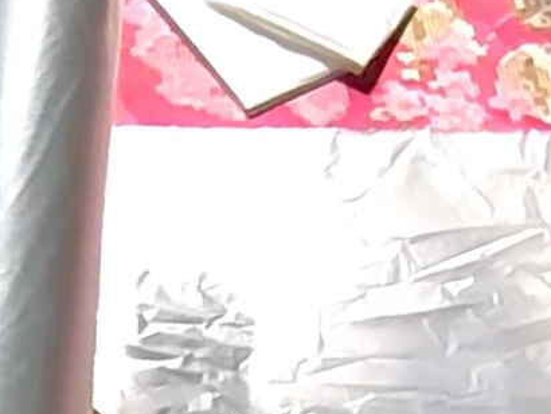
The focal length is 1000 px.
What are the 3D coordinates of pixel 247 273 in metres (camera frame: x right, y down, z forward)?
(-0.010, 0.025, 0.380)

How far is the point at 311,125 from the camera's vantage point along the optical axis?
0.43 m

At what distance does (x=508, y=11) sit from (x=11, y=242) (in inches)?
12.76

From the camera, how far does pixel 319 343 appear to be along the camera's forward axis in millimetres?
367

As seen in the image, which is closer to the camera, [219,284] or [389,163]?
[219,284]

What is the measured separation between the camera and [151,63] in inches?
17.45

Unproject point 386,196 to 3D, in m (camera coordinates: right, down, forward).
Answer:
(0.045, -0.004, 0.409)

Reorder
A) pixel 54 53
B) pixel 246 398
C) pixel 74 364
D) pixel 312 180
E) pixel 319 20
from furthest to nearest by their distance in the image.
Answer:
pixel 319 20
pixel 312 180
pixel 246 398
pixel 54 53
pixel 74 364

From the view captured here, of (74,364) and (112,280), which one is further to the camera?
(112,280)

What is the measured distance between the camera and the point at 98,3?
10.71 inches

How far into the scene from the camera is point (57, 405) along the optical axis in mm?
224

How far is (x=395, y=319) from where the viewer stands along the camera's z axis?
377 mm

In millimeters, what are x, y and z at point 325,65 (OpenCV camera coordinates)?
(22, -62, 447)

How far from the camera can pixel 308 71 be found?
1.464ft

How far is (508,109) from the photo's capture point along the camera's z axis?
0.45 m

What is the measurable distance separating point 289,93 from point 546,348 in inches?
6.04

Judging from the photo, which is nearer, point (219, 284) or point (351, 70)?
point (219, 284)

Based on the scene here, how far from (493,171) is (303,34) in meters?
0.10

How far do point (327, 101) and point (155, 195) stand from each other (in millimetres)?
92

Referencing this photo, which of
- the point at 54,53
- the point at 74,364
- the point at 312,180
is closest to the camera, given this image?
the point at 74,364

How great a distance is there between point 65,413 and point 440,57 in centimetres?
29.2

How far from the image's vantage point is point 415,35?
471 mm

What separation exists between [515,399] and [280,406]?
86 millimetres
